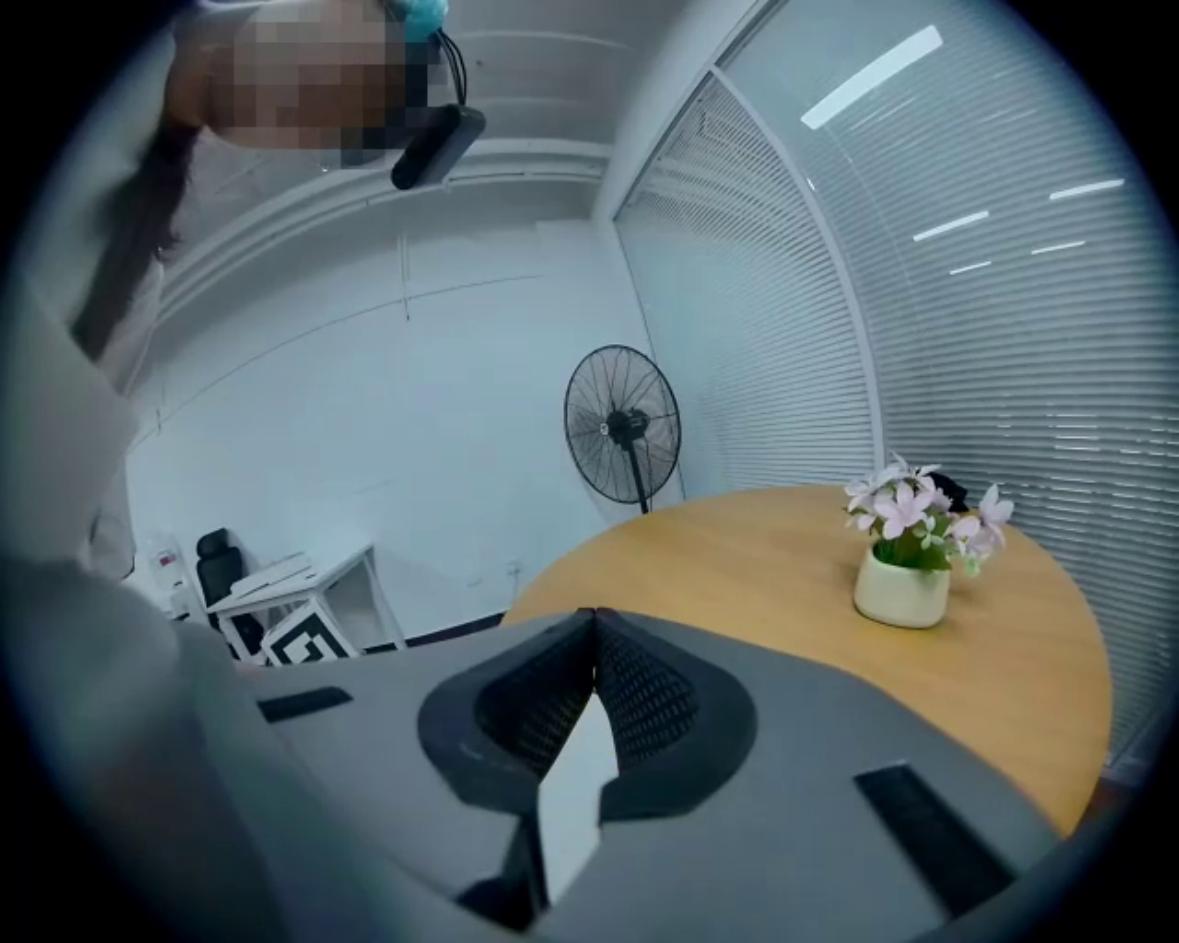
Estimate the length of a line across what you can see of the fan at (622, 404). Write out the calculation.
Physical size ≈ 80.9 cm
Edge pixels: (622, 347), (622, 501)
Apparent size = 501 − 347 = 154 px
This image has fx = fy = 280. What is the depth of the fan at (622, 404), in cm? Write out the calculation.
Depth = focal length × physical size ÷ apparent size = 280 × 80.9 ÷ 154 = 147.1 cm
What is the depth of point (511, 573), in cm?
167.7
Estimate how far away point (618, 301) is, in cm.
169.3
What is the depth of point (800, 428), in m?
0.84
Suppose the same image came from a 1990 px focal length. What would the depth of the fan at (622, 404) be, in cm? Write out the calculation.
Depth = focal length × physical size ÷ apparent size = 1990 × 80.9 ÷ 154 = 1045.4 cm
